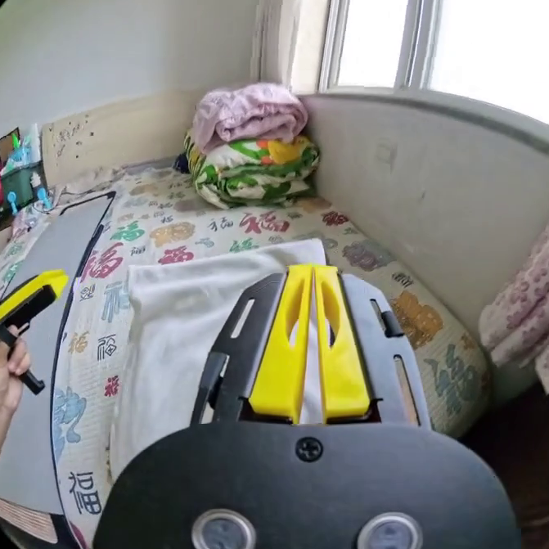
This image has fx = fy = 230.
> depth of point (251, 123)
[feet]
4.0 ft.
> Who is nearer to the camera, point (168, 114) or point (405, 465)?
Point (405, 465).
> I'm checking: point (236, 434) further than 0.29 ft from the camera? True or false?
False.
